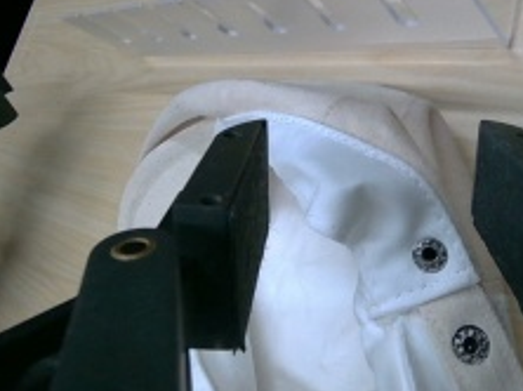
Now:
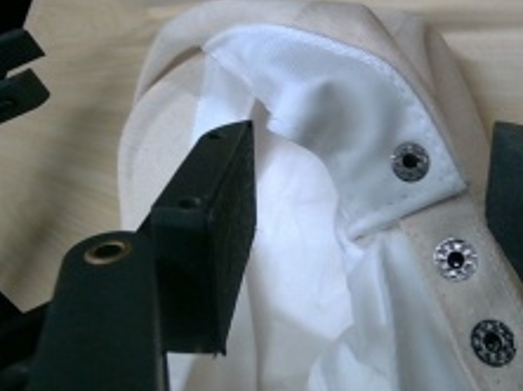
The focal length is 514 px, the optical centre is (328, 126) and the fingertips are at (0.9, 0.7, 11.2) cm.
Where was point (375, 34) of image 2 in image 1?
[399, 137]
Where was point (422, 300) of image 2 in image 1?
[442, 382]
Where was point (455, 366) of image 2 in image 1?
out of view
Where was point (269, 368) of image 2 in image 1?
out of view
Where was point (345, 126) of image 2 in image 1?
[372, 219]
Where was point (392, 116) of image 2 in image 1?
[415, 214]
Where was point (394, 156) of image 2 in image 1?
[415, 249]
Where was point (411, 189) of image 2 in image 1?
[430, 279]
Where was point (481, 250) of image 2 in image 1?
[493, 337]
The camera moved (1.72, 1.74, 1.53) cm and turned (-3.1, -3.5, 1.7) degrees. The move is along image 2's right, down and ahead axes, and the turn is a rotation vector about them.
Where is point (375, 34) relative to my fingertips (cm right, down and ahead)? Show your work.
In image 1: (399, 137)
Lens distortion: small
Without the rotation = (399, 137) rotated by (3.1, 3.5, -1.7) degrees = (431, 107)
Parallax in y = 107 - 34 = 73 px
Pixels from centre = 107 - 126 = -19 px
Depth = (focal length * move down - pixels from centre * move ahead) / parallax = (514 * 1.74 - (-19) * 1.53) / 73 = (894.36 - (-29.07)) / 73 = 923.43 / 73 = 12.6 cm
Right of the camera = (x - centre x) * depth / focal length = (375 - 328) * 12.6 / 514 = 1.2 cm
Down from the camera = (y - centre y) * depth / focal length = (34 - 126) * 12.6 / 514 = -2.3 cm
Offset = (right, down, depth) - fingertips = (1.2, -2.3, 12.6) - (0.9, 0.7, 11.2) = (0.3, -3.0, 1.4) cm
Between the fingers? no
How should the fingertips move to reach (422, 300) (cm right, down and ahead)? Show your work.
In image 1: (442, 382)
Lens distortion: small
Without the rotation = (442, 382) rotated by (3.1, 3.5, -1.7) degrees = (479, 348)
Parallax in x = 479 - 422 = 57 px
Pixels from centre = 479 - 328 = 151 px
Depth = (focal length * move right - pixels from centre * move ahead) / parallax = (514 * 1.72 - 151 * 1.53) / 57 = (884.08 - 231.03) / 57 = 653.05 / 57 = 11.5 cm
Right of the camera = (x - centre x) * depth / focal length = (422 - 328) * 11.5 / 514 = 2.1 cm
Down from the camera = (y - centre y) * depth / focal length = (300 - 126) * 11.5 / 514 = 3.9 cm
Offset = (right, down, depth) - fingertips = (2.1, 3.9, 11.5) - (0.9, 0.7, 11.2) = (1.2, 3.2, 0.3) cm
Between the fingers? no
